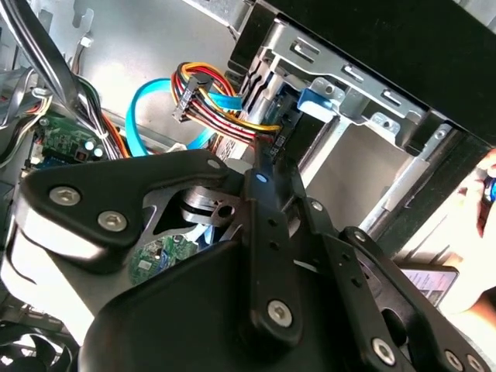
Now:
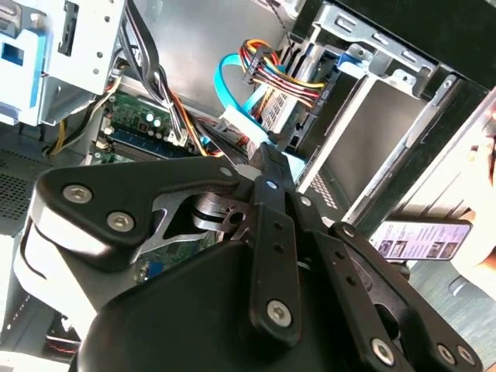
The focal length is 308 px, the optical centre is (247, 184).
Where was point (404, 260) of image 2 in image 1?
hidden
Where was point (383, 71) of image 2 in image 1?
[358, 114]
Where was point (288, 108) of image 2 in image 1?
[238, 152]
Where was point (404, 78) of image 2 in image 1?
[386, 124]
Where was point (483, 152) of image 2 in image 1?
[473, 196]
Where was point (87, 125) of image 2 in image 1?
[13, 149]
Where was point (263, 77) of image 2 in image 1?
[199, 115]
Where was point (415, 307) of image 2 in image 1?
on the gripper
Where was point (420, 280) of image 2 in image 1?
hidden
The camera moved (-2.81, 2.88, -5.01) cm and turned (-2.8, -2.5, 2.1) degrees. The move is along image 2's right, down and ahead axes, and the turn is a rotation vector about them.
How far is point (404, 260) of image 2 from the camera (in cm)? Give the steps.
Same point in image 1: hidden, so can't triangulate
Depth ≈ 49.1 cm
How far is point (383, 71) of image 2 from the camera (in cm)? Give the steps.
Same point in image 1: (358, 114)
Lens distortion: small
Corrected for the turn = (358, 114) rotated by (2.8, 2.5, -2.1) degrees = (372, 92)
Parallax in y = 92 - 71 = 21 px
Pixels from centre = 92 - 184 = -92 px
Depth = (focal length × move down - pixels from centre × move ahead) / parallax = (308 × 2.88 - (-92) × (-5.01)) / 21 = (887.04 - 460.92) / 21 = 426.12 / 21 = 20.3 cm
